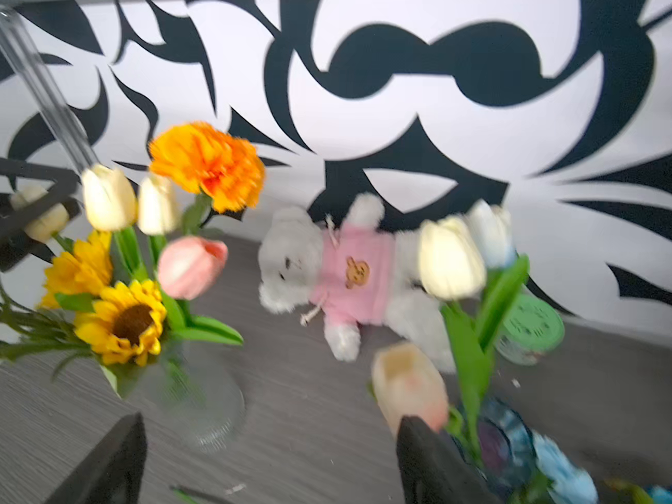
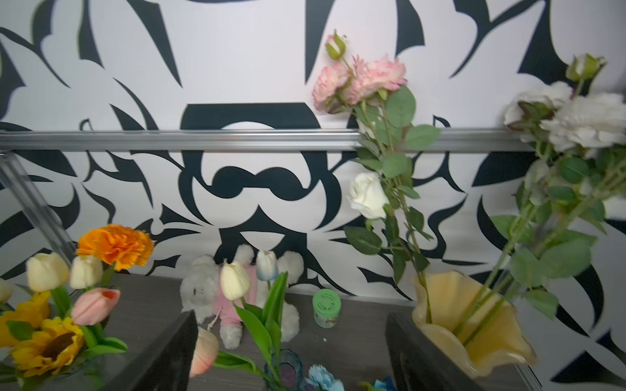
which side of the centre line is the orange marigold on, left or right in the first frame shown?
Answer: Left.
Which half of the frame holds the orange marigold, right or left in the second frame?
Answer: Left.
